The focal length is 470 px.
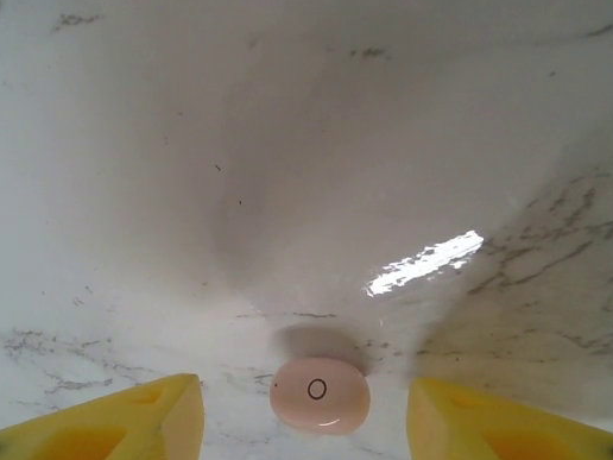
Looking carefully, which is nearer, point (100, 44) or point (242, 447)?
point (100, 44)

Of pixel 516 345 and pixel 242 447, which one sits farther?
pixel 242 447

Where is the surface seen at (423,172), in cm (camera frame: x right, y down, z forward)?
(1.8, -0.9, 7.1)

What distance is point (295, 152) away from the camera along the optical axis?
77 mm

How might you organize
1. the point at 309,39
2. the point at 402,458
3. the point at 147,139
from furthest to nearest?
1. the point at 402,458
2. the point at 147,139
3. the point at 309,39

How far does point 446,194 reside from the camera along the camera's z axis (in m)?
0.072

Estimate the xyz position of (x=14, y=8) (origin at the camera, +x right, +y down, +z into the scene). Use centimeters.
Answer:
(-5.2, -3.9, 8.1)

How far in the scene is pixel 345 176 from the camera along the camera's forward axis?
0.250 ft

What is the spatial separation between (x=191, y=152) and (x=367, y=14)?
0.040 metres

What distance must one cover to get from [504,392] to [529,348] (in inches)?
0.53

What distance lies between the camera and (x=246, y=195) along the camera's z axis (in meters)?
0.086

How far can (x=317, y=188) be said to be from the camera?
0.261 feet

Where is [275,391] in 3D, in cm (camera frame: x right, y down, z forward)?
(-0.7, 3.4, 10.0)

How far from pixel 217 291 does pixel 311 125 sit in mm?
48

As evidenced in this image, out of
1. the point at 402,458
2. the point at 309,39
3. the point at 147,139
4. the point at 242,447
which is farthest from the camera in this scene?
the point at 242,447

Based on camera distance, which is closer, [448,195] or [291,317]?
[448,195]

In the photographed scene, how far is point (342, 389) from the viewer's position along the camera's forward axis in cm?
9.5

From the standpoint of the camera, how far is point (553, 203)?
66 millimetres

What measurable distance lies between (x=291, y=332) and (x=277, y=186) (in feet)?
0.120

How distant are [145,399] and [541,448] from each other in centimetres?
6.3

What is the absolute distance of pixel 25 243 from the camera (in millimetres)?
123

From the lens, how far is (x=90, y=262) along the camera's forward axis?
116 millimetres
